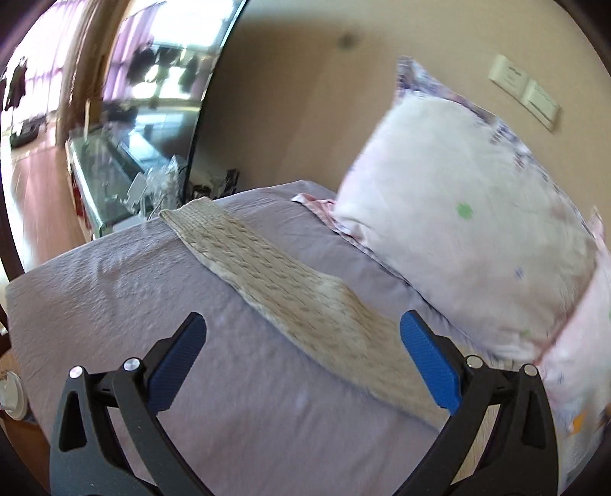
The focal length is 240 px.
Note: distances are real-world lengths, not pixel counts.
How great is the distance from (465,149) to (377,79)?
288 mm

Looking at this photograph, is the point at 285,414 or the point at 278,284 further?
the point at 278,284

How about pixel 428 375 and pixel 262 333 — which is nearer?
pixel 428 375

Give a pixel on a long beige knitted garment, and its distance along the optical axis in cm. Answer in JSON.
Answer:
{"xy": [275, 282], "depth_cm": 23.3}

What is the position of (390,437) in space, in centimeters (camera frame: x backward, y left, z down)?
(-14.9, -7.6, 16.5)

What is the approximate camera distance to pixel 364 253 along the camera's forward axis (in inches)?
13.55

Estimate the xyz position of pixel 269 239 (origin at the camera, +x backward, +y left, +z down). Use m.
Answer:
(-0.291, 0.045, -0.015)

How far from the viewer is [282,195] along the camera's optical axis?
388 mm

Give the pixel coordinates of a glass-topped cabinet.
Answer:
[110, 168]

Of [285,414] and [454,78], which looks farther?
[454,78]

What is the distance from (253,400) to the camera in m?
0.144

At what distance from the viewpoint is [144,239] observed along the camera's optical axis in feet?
0.676

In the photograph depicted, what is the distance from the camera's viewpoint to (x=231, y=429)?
120 mm

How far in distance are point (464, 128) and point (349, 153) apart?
11.54 inches

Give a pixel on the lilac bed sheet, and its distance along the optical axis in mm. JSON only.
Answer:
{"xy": [114, 298], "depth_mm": 147}

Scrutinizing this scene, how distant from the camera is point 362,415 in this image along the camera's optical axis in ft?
0.531

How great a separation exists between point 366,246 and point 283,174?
38.6 cm

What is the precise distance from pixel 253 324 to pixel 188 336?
0.352 feet

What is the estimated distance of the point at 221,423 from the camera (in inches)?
4.74

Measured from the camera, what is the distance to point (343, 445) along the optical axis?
136mm
